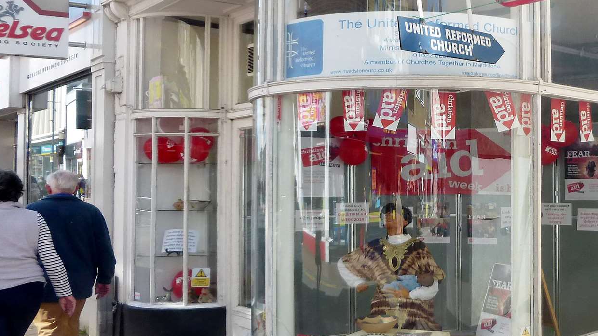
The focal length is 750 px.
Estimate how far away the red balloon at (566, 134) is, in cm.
588.3
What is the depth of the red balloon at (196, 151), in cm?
719.5
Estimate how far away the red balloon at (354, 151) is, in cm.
527.7
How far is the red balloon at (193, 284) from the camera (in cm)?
707.4
